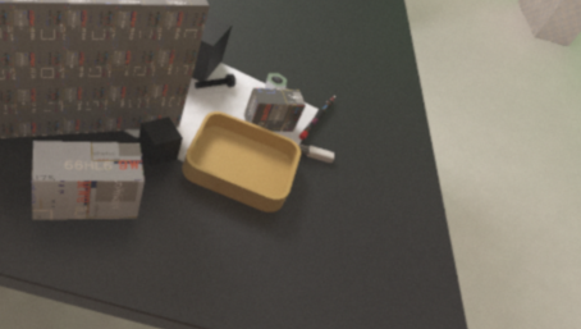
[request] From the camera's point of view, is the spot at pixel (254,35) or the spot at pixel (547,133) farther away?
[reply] The spot at pixel (547,133)
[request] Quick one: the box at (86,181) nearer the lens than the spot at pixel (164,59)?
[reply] Yes
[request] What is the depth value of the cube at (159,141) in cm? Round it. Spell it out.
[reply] Sixty-nine centimetres
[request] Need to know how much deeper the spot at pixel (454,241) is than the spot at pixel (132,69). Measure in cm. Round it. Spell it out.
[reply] One hundred fifteen centimetres
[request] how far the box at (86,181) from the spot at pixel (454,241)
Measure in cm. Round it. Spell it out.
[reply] One hundred forty-five centimetres
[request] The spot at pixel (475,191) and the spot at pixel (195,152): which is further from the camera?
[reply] The spot at pixel (475,191)
